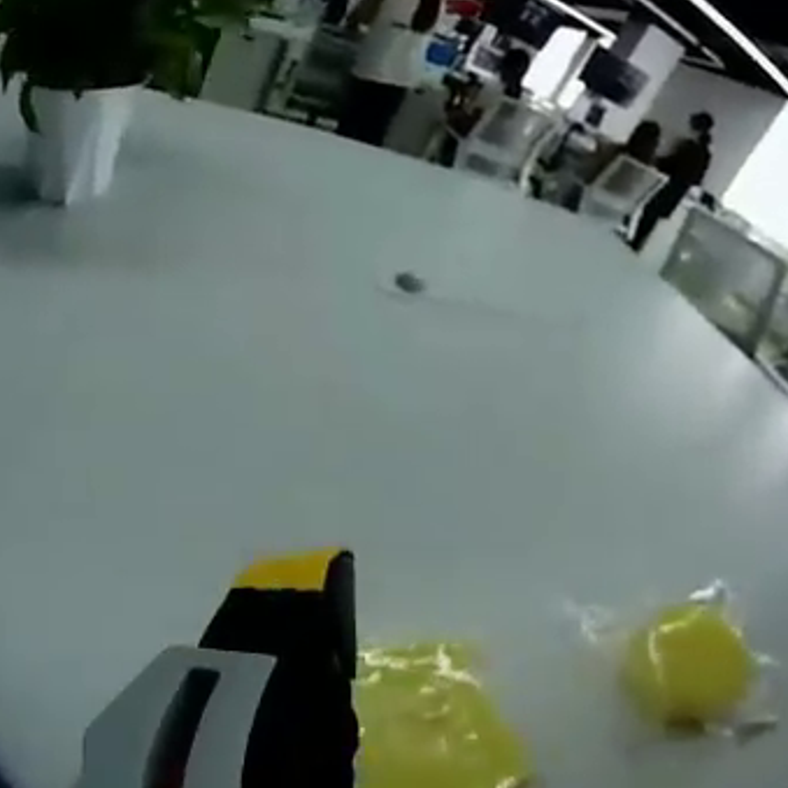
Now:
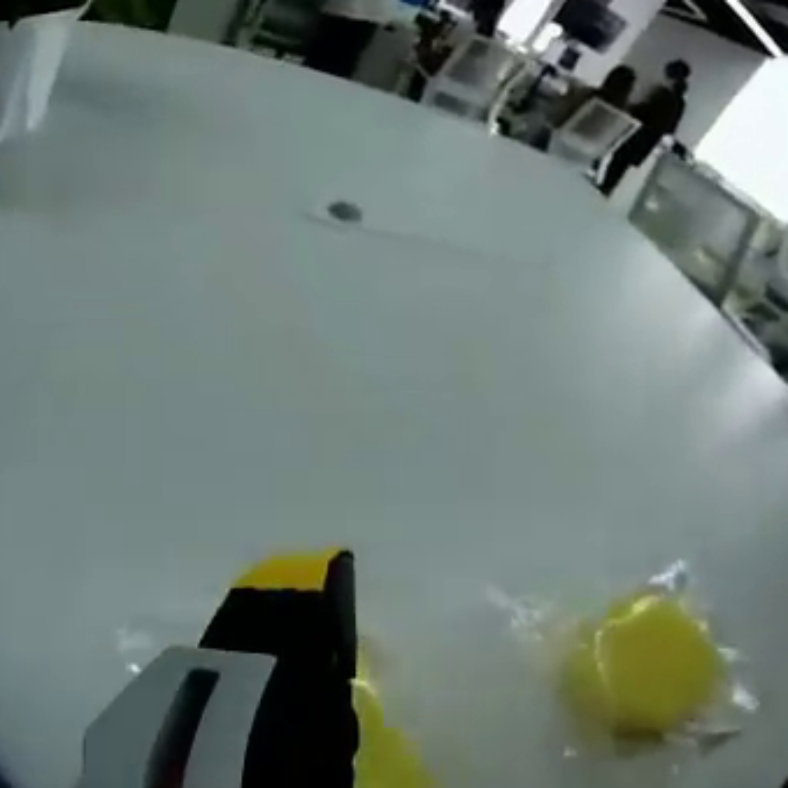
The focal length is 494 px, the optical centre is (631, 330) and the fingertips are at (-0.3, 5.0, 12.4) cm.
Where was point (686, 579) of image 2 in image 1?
[725, 595]
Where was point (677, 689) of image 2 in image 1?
[719, 684]
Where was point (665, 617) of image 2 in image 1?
[708, 623]
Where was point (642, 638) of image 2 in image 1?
[689, 640]
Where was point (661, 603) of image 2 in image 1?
[703, 612]
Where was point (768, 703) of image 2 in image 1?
out of view
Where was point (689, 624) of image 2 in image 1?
[728, 630]
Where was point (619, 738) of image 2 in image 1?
[669, 726]
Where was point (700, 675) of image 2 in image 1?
[738, 674]
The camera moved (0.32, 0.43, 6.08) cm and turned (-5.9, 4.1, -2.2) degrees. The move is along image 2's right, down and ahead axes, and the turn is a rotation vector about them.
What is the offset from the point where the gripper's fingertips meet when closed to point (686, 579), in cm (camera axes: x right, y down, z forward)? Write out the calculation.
Same point in image 1: (725, 595)
Lens distortion: too large to triangulate
Estimated depth: about 32.6 cm
Right of the camera: about 4.0 cm
Down from the camera: about 18.2 cm
From the fingertips = (right, down, depth) - fingertips = (4.0, 18.2, 32.6) - (-0.3, 5.0, 12.4) = (4.3, 13.2, 20.2) cm
Is that point where the fingertips would close? no
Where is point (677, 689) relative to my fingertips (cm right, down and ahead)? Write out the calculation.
Same point in image 1: (719, 684)
Lens distortion: too large to triangulate
Estimated depth: about 19.8 cm
Right of the camera: about 2.3 cm
Down from the camera: about 17.9 cm
From the fingertips = (right, down, depth) - fingertips = (2.3, 17.9, 19.8) - (-0.3, 5.0, 12.4) = (2.6, 12.9, 7.4) cm
Is that point where the fingertips would close? no
